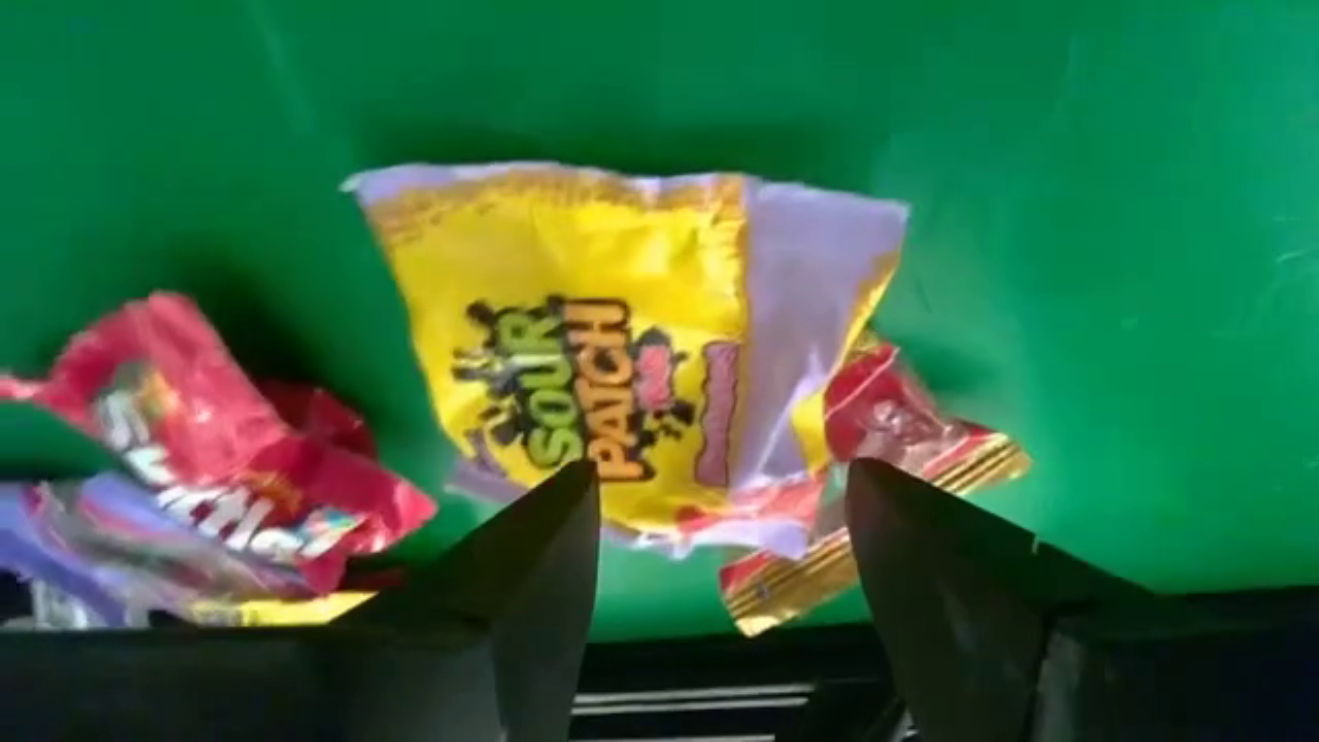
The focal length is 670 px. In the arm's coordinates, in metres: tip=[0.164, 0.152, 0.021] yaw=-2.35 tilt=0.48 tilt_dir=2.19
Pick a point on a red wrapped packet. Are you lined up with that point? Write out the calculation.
Red wrapped packet: at (905, 446)
Spot straight below the gripper: (735, 479)
Error right in the image ≈ 0.030 m
Error up in the image ≈ -0.005 m (measured in the arm's xy plane; from this camera angle, the point appears above the landing spot)
Image right, in the arm's axes = (cos(yaw), sin(yaw)) = (cos(-2.35), sin(-2.35)) = (-0.703, -0.711)
Image up, in the arm's axes = (-sin(yaw), cos(yaw)) = (0.711, -0.703)
Move = error right × image right + error up × image up = 0.030 × (-0.703, -0.711) + (-0.005) × (0.711, -0.703) = (-0.025, -0.018) m
New position = tip + move = (0.164, 0.152) + (-0.025, -0.018) = (0.139, 0.134) m
Distance to move = √((-0.025)² + (-0.018)²) = 0.031 m
Lined up (within 0.02 m)? 0.031 ≥ 0.02, so no
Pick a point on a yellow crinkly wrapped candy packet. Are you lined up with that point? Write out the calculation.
Yellow crinkly wrapped candy packet: at (588, 339)
Spot straight below the gripper: (735, 479)
Error right in the image ≈ -0.023 m
Error up in the image ≈ 0.022 m
Image right, in the arm's axes = (cos(yaw), sin(yaw)) = (cos(-2.35), sin(-2.35)) = (-0.703, -0.711)
Image up, in the arm's axes = (-sin(yaw), cos(yaw)) = (0.711, -0.703)
Move = error right × image right + error up × image up = -0.023 × (-0.703, -0.711) + 0.022 × (0.711, -0.703) = (0.032, 0.001) m
New position = tip + move = (0.164, 0.152) + (0.032, 0.001) = (0.196, 0.153) m
Distance to move = √(0.032² + 0.001²) = 0.032 m
Lined up (within 0.02 m)? 0.032 ≥ 0.02, so no
